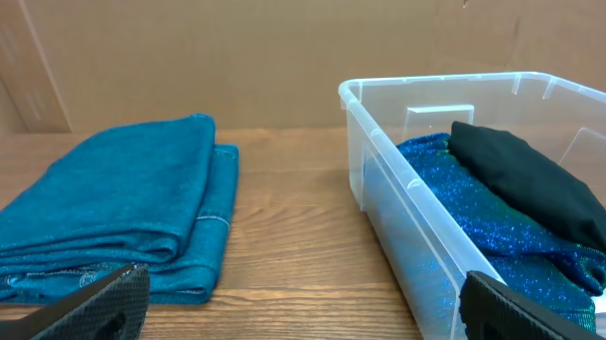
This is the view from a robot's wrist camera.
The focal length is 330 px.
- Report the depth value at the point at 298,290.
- approximately 294 millimetres
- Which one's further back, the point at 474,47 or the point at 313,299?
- the point at 474,47
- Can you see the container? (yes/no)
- yes
